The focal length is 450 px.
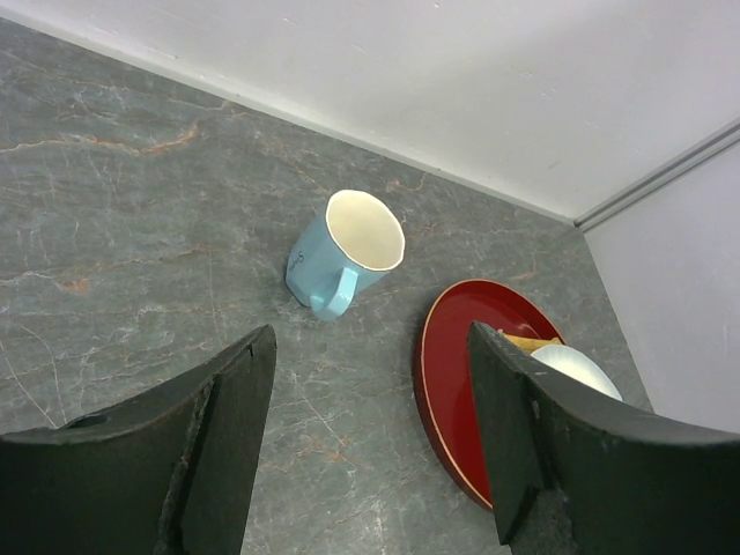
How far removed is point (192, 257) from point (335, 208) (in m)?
0.141

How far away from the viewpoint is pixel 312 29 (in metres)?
0.509

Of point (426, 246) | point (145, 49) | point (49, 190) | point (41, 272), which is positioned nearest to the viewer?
point (41, 272)

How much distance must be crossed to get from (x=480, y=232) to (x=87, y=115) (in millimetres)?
526

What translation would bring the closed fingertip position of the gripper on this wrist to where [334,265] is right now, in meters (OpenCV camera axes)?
(-0.034, -0.030, 0.236)

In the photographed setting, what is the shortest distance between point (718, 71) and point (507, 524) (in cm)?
80.9

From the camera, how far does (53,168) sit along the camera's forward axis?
0.382 metres

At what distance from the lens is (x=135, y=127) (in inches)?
17.53

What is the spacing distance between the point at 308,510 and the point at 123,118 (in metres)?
0.406

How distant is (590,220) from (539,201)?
0.151m

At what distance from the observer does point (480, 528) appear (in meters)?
0.459

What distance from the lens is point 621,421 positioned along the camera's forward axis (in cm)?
7.2

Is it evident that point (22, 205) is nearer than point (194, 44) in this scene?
Yes

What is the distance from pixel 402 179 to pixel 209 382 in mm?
590

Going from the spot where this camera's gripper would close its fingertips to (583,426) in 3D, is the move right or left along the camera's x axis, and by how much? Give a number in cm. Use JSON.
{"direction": "right", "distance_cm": 3.3}

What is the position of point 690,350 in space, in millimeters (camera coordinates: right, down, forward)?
(539, 124, 769)

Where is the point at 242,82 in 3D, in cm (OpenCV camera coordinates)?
(-16.4, -24.0, 55.0)

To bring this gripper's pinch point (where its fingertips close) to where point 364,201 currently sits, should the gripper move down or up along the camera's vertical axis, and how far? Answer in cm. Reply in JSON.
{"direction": "up", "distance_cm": 9.0}

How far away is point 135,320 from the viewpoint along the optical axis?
1.196ft

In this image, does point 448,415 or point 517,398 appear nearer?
point 517,398

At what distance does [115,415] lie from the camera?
78 millimetres

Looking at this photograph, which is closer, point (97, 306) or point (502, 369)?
point (502, 369)

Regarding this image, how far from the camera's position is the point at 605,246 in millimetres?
921

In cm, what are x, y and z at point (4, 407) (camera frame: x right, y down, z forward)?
(-24.5, 8.5, 29.5)

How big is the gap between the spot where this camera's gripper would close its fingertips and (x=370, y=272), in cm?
23.8

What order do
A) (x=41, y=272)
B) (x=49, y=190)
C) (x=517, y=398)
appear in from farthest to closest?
(x=49, y=190)
(x=41, y=272)
(x=517, y=398)

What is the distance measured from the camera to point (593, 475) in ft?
0.209
